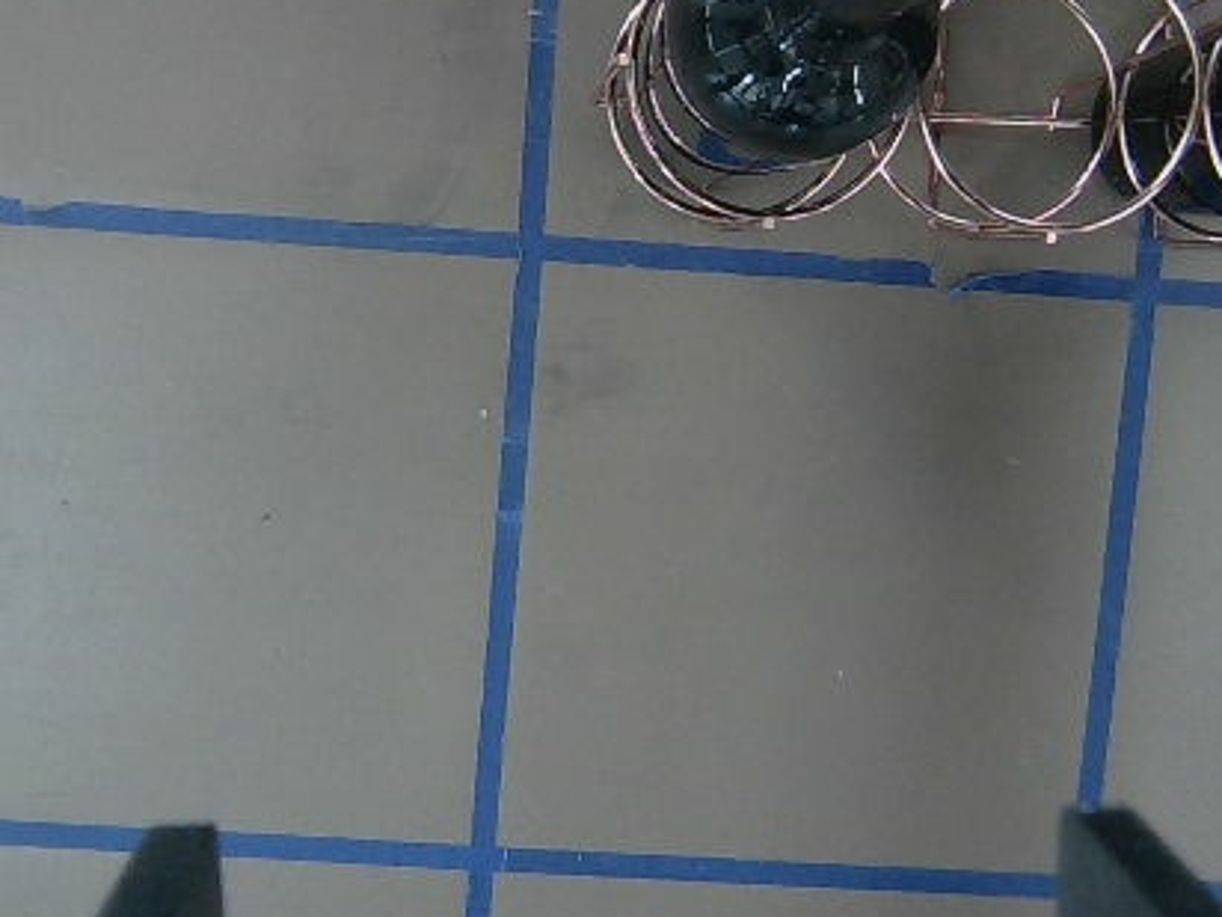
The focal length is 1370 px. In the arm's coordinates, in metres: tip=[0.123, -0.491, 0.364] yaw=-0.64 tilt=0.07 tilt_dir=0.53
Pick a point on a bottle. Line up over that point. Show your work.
Bottle: pixel (802, 4)
Spot straight below the gripper: (536, 467)
Offset right in the image ≈ 0.059 m
Offset up in the image ≈ 0.134 m
Image right, in the arm's axes = (cos(yaw), sin(yaw)) = (cos(-0.64), sin(-0.64)) = (0.802, -0.597)
Image up, in the arm's axes = (-sin(yaw), cos(yaw)) = (0.597, 0.802)
Move = offset right × image right + offset up × image up = 0.059 × (0.802, -0.597) + 0.134 × (0.597, 0.802) = (0.127, 0.072) m
Goal = tip + move = (0.123, -0.491) + (0.127, 0.072) = (0.250, -0.419) m
Length of the move = √(0.127² + 0.072²) = 0.146 m
Lined up before the move (within 0.02 m)? 0.146 ≥ 0.02, so no
